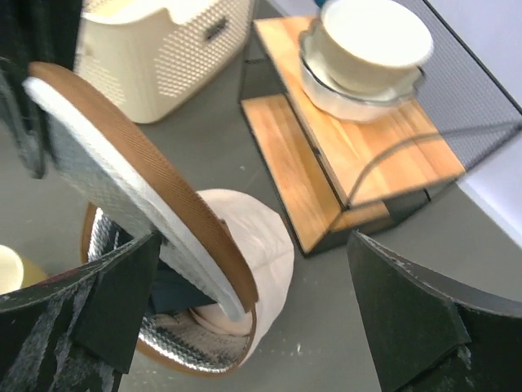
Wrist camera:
### Is the round lid near 378,30 beyond where the jaws end up after a 60 centimeters advance along their pointing direction?
no

### gripper has to go left to reach the round lid near 378,30?
no

